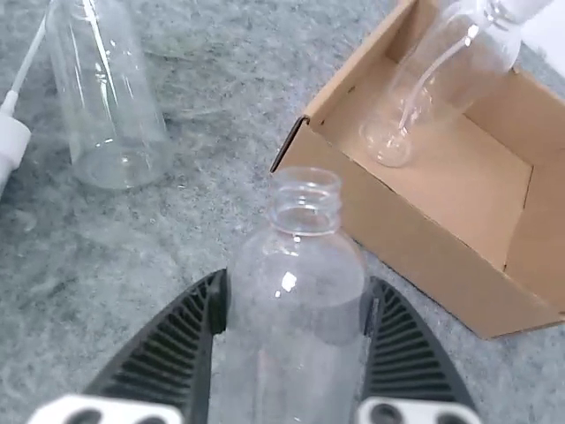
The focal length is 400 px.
Between the cardboard box near (425, 239) and the capless bottle near (299, 255), the greater distance from the camera belongs to the cardboard box.
The estimated depth of the point at (113, 375) from the camera is 8 cm.
The z-distance from the camera to the point at (508, 64) is 19 cm.
The distance separating the cardboard box near (425, 239) and the capless bottle near (299, 255) is roughly 9 cm.
Between the point at (207, 334) and the point at (260, 198), the one more in the foreground is the point at (207, 334).
From the viewpoint of this photo, the point at (168, 152) is 21 cm away.
